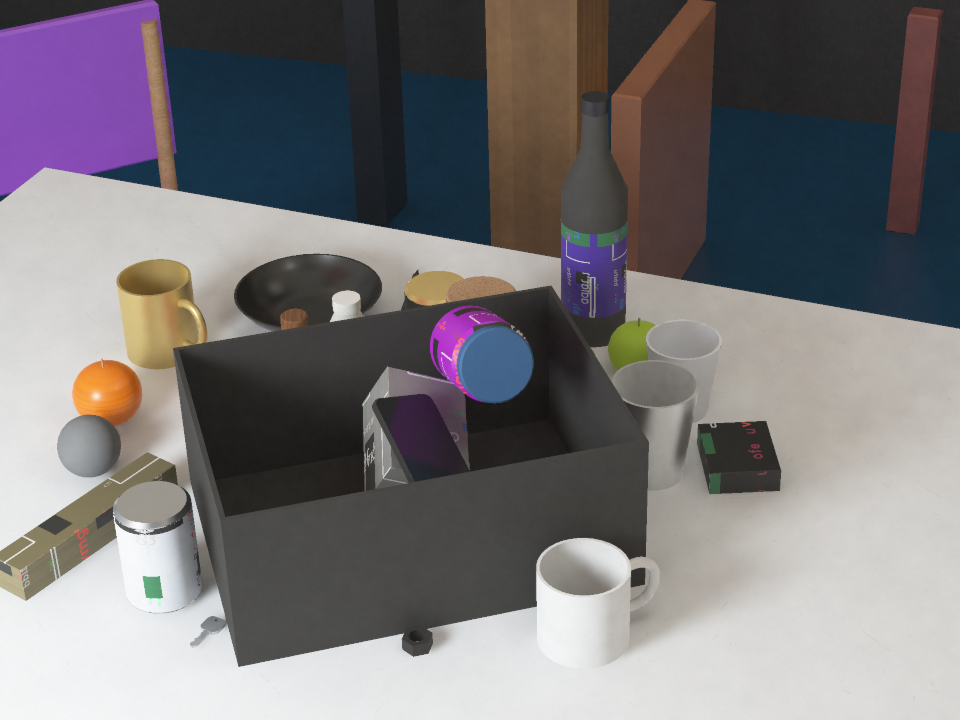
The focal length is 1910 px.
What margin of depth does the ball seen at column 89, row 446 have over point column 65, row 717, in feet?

0.9 feet

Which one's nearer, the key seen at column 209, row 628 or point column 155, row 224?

the key seen at column 209, row 628

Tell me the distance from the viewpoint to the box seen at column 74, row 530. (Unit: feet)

6.2 feet

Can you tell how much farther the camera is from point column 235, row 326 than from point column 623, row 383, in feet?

1.0 feet

